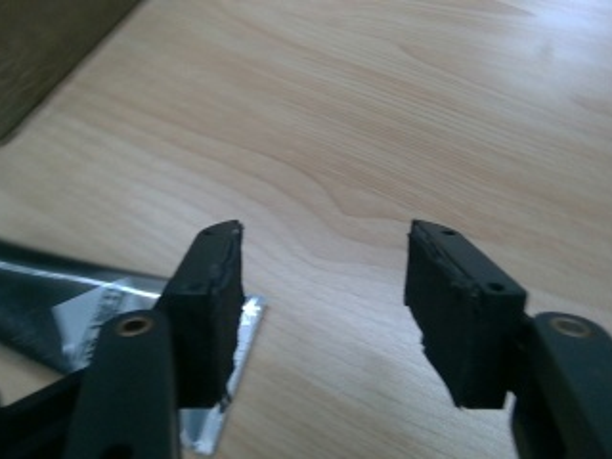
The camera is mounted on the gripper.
Could you estimate how far the point at (262,322) is from the camera (centimetres)?
approximately 17.4 cm
For the point at (555,169) and the point at (83,326), which is farther from the camera?
the point at (555,169)
What's the z-distance of the point at (507,270) from the camera (centimetres)?
approximately 17.4 cm
How far away does the point at (163,360) sit from the point where this was shot (centimetres)?
approximately 5.9 cm
Distance from camera to the point at (519,251): does it exceed 10 cm?
yep
How far away from the viewer does the point at (316,180) sit (centimetres)?
approximately 20.3 cm
Measure how far the point at (163,360) and the point at (519,251) are from each other. Report lengths in centimetres.
approximately 16.1 cm
what's the real distance the point at (507,270) to the point at (316,180)
Report lengths in centimetres.
approximately 9.3 cm
